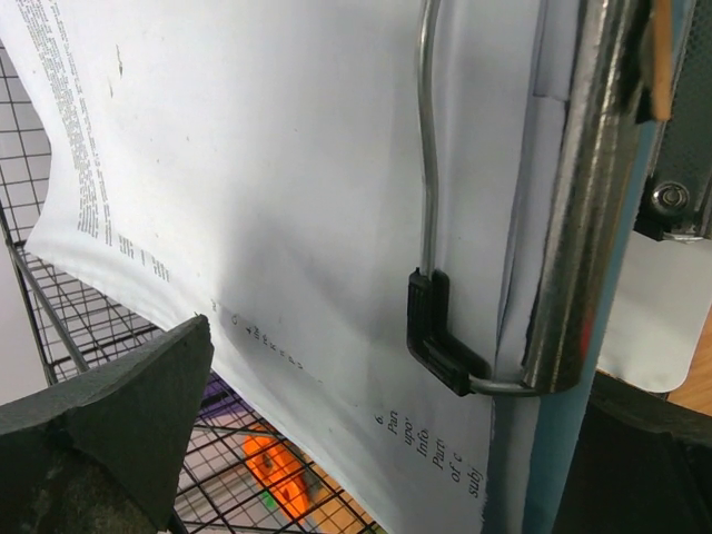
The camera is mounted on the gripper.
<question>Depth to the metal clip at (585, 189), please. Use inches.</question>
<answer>2.3</answer>
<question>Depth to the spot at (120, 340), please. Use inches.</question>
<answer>16.8</answer>
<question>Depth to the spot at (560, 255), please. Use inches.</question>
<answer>2.4</answer>
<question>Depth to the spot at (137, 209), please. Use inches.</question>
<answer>7.9</answer>
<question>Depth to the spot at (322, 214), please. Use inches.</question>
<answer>4.3</answer>
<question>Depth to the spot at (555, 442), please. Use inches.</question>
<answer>3.0</answer>
